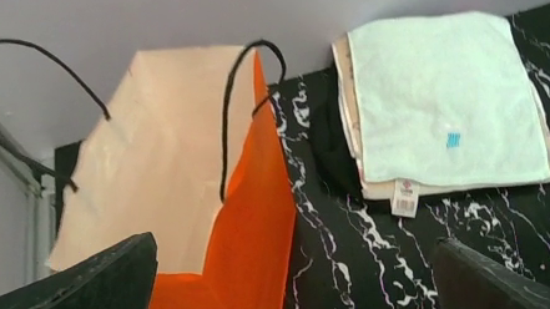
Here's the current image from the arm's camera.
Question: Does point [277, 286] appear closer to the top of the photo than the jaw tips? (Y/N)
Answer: N

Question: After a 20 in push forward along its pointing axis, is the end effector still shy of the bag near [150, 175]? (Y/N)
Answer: N

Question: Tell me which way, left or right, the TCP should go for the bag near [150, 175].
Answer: left

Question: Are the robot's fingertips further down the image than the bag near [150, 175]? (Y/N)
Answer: Y

